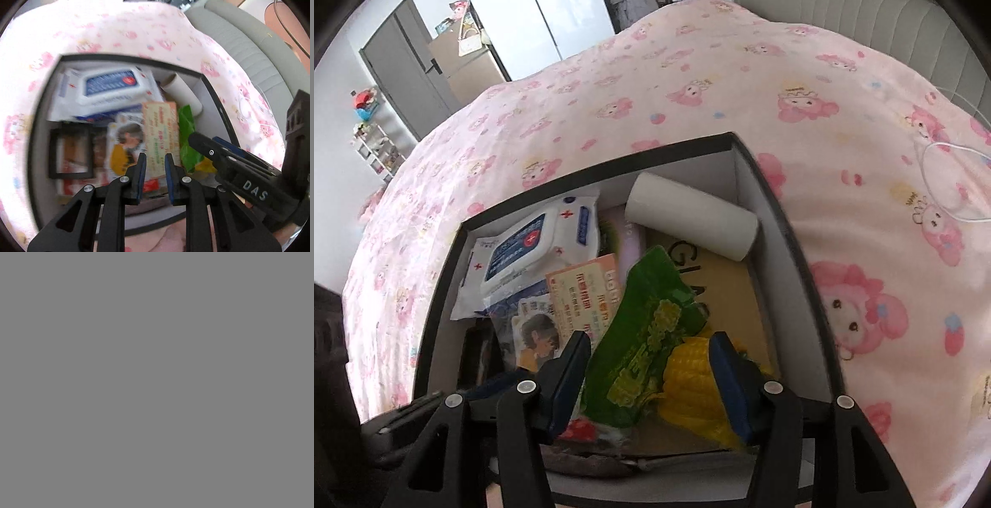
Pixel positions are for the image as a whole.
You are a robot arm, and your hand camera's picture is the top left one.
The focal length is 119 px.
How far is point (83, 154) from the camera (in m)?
0.133
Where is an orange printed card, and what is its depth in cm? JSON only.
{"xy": [161, 131], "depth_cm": 16.8}
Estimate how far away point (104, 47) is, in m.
0.285
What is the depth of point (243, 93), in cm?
39.5
